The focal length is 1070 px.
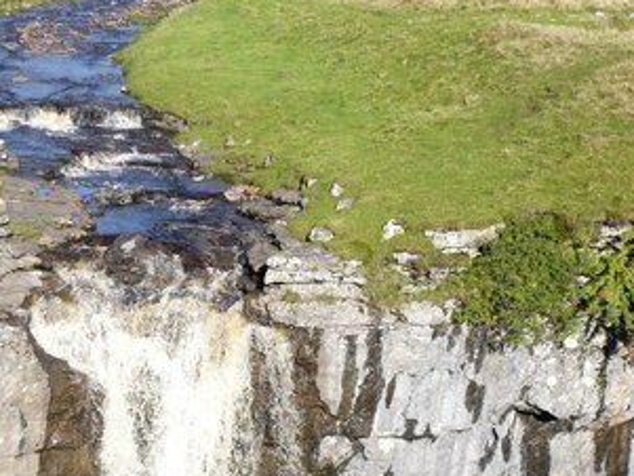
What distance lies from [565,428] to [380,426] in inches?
178

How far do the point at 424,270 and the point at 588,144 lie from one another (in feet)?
25.6

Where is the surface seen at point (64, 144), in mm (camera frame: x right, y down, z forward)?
(-7818, -2908, 32431)

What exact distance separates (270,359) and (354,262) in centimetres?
323

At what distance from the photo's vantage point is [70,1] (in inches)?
2292

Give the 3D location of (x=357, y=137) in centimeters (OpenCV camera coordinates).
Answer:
(117, -301, 3251)

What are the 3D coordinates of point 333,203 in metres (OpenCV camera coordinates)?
(0.42, -0.91, 28.20)

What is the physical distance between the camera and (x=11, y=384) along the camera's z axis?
21.4 m

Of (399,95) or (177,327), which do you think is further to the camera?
(399,95)

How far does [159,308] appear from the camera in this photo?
23.2 metres

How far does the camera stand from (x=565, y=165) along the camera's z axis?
28582 millimetres

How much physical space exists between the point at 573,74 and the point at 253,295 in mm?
16007

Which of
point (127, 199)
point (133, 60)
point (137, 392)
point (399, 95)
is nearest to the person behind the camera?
point (137, 392)

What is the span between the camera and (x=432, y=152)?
30467 millimetres

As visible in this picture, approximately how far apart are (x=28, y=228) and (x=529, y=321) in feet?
38.5

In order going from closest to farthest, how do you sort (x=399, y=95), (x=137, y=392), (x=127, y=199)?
(x=137, y=392) → (x=127, y=199) → (x=399, y=95)

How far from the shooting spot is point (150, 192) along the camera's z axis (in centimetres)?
2912

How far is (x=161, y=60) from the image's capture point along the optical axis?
42.2 metres

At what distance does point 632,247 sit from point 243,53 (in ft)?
70.6

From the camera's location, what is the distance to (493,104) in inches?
1337

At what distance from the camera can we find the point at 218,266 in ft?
80.6

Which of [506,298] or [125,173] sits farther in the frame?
[125,173]

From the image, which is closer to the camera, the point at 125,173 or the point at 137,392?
the point at 137,392
